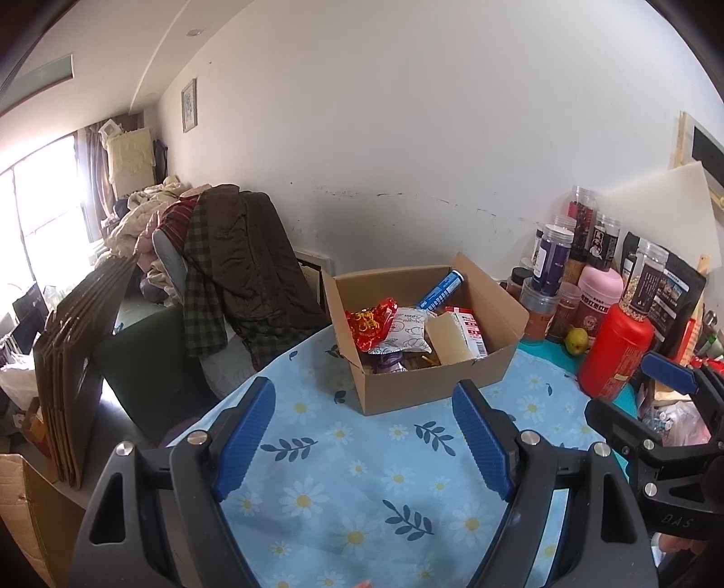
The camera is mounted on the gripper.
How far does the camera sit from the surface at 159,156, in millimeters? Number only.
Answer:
1905
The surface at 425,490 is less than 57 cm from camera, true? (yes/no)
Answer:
yes
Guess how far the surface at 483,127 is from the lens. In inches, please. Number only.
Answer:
20.1
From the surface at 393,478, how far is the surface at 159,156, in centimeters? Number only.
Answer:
309.2
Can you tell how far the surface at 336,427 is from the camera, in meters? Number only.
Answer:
0.335
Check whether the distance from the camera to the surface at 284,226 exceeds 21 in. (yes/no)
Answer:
yes
